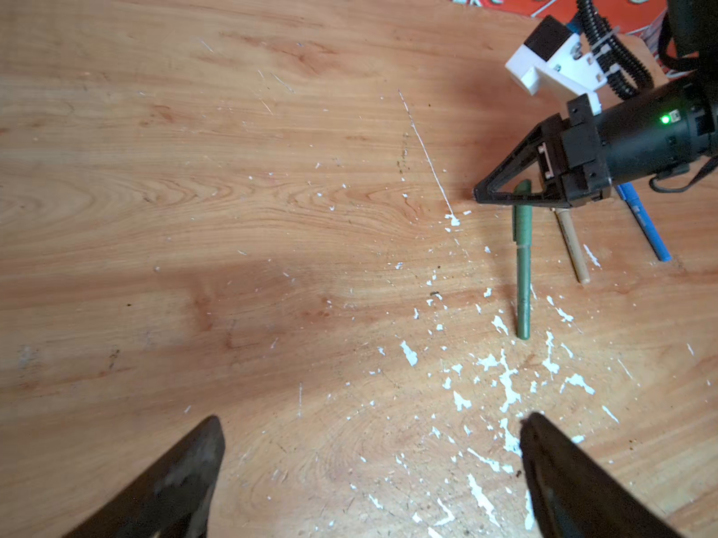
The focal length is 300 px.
Q: Need depth of the green pen cap @ column 523, row 216 from the camera.
a. 27.2 cm b. 50.3 cm c. 92.8 cm
A: a
Q: Is the spot at column 523, row 388 set back farther from the camera than the spot at column 20, row 312?
a. Yes b. No
A: a
Q: Which one is closer to the lens, the spot at column 430, row 232 or the spot at column 239, row 401, in this image?
a. the spot at column 239, row 401 b. the spot at column 430, row 232
A: a
Q: How far does the spot at column 655, row 474 sit from the green pen cap @ column 523, row 216?
a. 38.8 cm b. 24.6 cm
A: b
